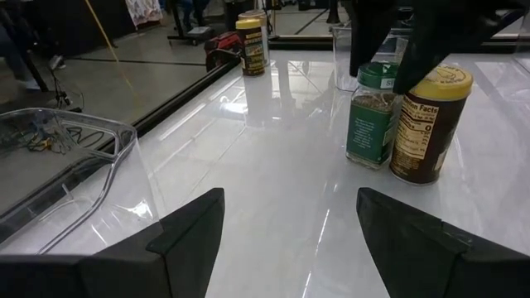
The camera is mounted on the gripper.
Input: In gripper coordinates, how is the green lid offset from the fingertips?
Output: Right 90 millimeters, up 37 millimeters and forward 157 millimeters
